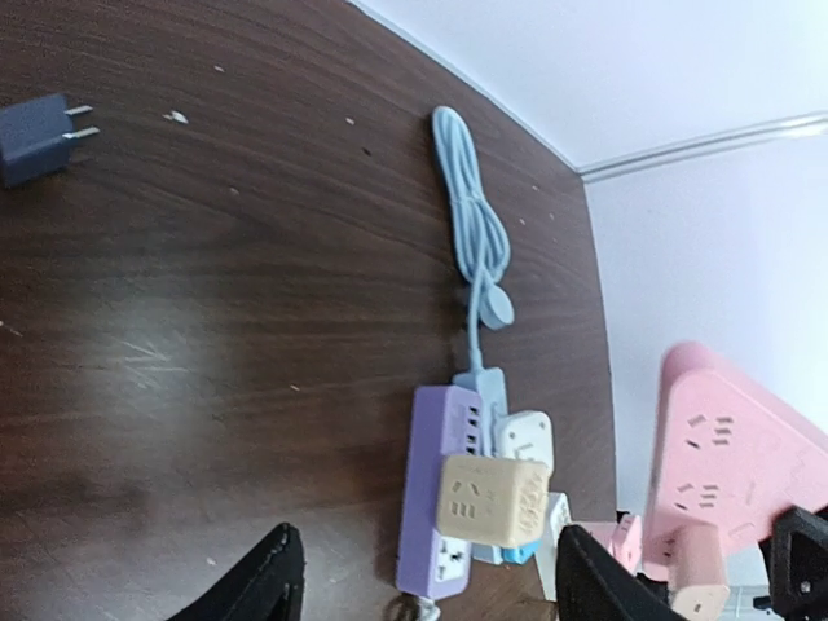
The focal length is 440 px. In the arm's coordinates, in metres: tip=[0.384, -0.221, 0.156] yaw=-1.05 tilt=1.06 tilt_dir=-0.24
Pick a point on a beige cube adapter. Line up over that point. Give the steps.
Beige cube adapter: at (493, 497)
Where the gripper would land: (193, 478)
Offset right in the picture ≈ 0.154 m
Offset up in the picture ≈ -0.011 m
Picture right, in the arm's axes = (cos(yaw), sin(yaw)) = (cos(-1.05), sin(-1.05)) = (0.498, -0.867)
Picture up, in the arm's axes = (-sin(yaw), cos(yaw)) = (0.867, 0.498)
Move = offset right * picture right + offset up * picture up = 0.154 * (0.498, -0.867) + (-0.011) * (0.867, 0.498) = (0.067, -0.139) m
Goal = tip + move = (0.384, -0.221) + (0.067, -0.139) = (0.451, -0.360) m
Length of the move = sqrt(0.067^2 + (-0.139)^2) = 0.154 m
Already lined up (within 0.02 m)? 0.154 >= 0.02, so no
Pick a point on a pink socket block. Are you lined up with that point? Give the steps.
Pink socket block: at (740, 458)
Where the gripper would land: (193, 478)
Offset right in the picture ≈ 0.149 m
Offset up in the picture ≈ 0.008 m
Picture right, in the arm's axes = (cos(yaw), sin(yaw)) = (cos(-1.05), sin(-1.05)) = (0.498, -0.867)
Picture up, in the arm's axes = (-sin(yaw), cos(yaw)) = (0.867, 0.498)
Move = offset right * picture right + offset up * picture up = 0.149 * (0.498, -0.867) + 0.008 * (0.867, 0.498) = (0.081, -0.125) m
Goal = tip + move = (0.384, -0.221) + (0.081, -0.125) = (0.465, -0.346) m
Length of the move = sqrt(0.081^2 + (-0.125)^2) = 0.149 m
Lined up (within 0.02 m)? 0.149 >= 0.02, so no
